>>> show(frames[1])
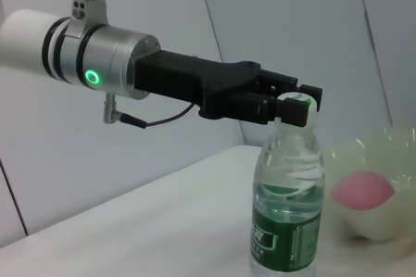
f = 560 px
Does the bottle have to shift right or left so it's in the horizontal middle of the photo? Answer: Left.
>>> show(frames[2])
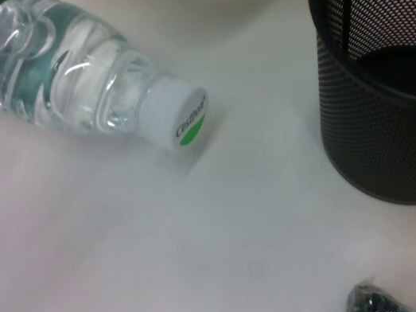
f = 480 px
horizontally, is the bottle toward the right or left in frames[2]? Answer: Left.
